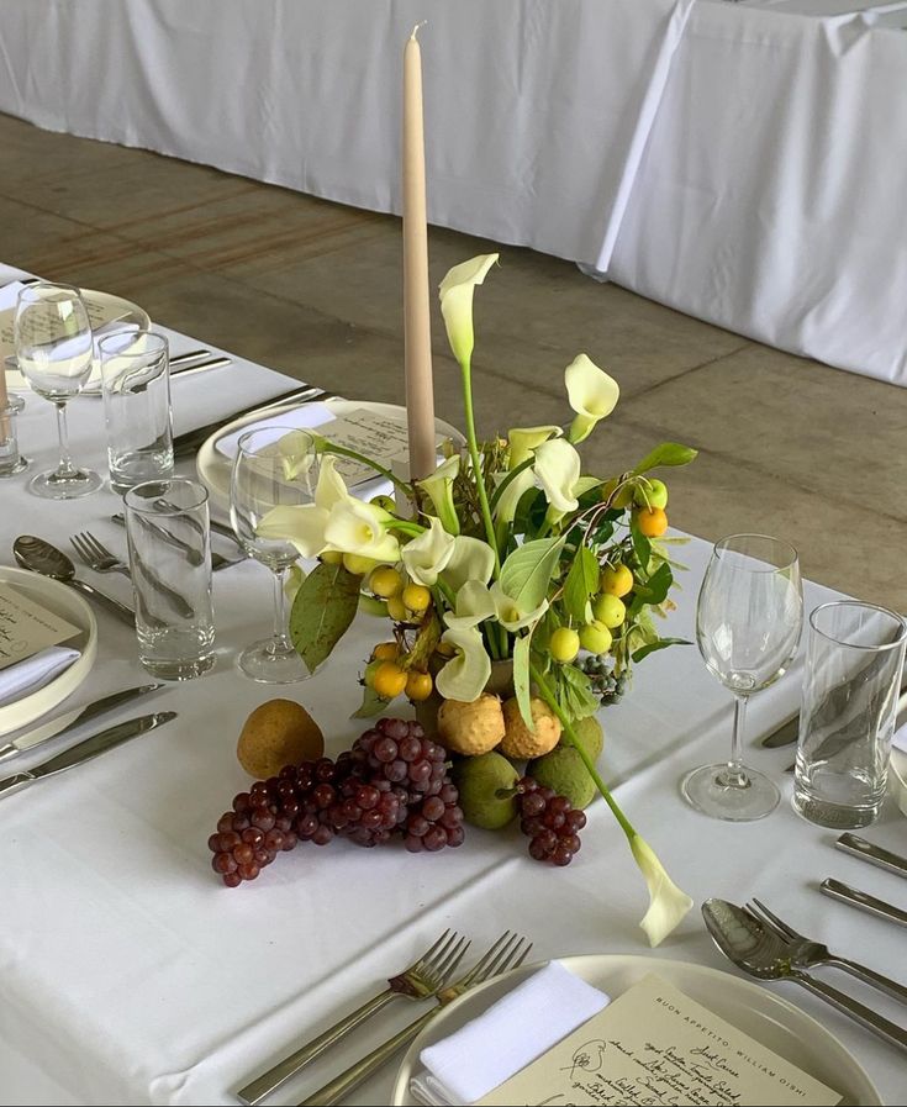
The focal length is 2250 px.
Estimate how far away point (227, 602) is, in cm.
179.5
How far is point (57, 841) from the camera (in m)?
1.504
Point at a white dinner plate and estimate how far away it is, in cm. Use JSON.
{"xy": [338, 406], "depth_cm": 214.5}
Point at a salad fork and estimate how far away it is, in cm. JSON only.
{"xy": [396, 986], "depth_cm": 137.0}
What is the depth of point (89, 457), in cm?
207.5
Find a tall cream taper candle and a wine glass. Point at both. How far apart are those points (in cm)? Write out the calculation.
Tall cream taper candle: at (417, 275), depth ≈ 147.5 cm
Wine glass: at (745, 658), depth ≈ 150.3 cm
Gap across the image ≈ 33.4 cm
Depth gap = 150.3 - 147.5 = 2.8 cm
Straight-line distance = √(gap across the image² + depth gap²) = √(33.4² + 2.8²) = 33.5 cm
